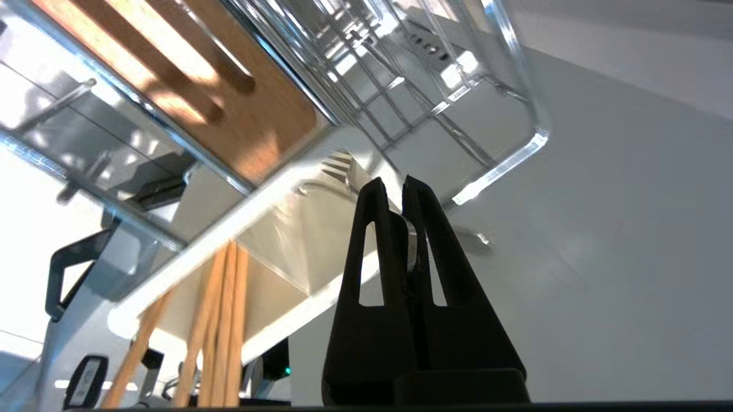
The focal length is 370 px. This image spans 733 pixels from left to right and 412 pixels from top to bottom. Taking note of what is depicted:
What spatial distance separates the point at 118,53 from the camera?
0.427 ft

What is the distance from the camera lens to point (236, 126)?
0.153 m

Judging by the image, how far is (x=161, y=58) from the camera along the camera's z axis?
0.133 metres

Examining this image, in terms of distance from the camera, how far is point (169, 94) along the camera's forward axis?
0.461 ft

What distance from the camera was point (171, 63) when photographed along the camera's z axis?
13.5 centimetres

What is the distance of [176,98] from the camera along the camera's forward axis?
0.142 metres

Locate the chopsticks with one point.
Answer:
(223,320)

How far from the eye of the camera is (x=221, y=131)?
153mm

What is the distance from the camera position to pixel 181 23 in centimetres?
12.8

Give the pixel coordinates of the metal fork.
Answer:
(335, 166)
